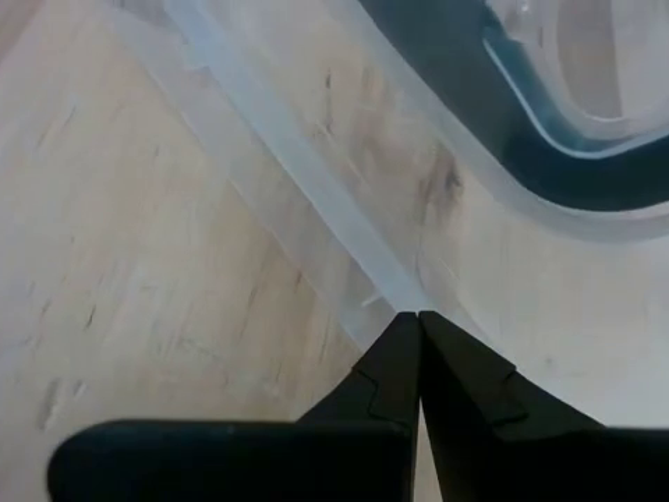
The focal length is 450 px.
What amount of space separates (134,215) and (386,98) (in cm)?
9.5

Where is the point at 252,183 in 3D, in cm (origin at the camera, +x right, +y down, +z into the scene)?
(-2.3, -1.9, 13.0)

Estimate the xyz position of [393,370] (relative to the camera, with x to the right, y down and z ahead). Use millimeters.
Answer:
(10, 19, 72)

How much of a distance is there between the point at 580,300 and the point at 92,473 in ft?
0.56

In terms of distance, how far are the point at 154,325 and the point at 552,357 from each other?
0.13 metres

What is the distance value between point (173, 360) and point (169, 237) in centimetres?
3.0

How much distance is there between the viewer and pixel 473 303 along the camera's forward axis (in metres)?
0.15

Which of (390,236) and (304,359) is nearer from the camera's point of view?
(304,359)

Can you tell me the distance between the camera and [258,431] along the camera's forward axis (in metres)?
0.04

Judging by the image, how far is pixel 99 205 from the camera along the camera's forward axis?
0.367ft

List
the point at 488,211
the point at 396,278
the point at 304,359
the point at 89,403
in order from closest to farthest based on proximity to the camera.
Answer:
the point at 89,403, the point at 304,359, the point at 396,278, the point at 488,211

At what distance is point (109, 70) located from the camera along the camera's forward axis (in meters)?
0.12

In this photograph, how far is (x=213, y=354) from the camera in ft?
0.36

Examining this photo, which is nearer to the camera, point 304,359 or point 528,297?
point 304,359

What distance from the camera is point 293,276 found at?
0.412ft

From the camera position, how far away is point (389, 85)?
0.541 feet

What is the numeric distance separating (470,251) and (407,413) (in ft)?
0.34

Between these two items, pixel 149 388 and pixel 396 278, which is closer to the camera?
pixel 149 388

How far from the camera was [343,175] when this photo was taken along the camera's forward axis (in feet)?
0.47

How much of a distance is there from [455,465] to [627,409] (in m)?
0.12

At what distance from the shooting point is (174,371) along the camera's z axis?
0.346 feet

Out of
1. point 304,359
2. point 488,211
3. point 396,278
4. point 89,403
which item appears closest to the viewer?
point 89,403

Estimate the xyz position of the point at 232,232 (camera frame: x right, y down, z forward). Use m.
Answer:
(-0.027, -0.005, 0.123)
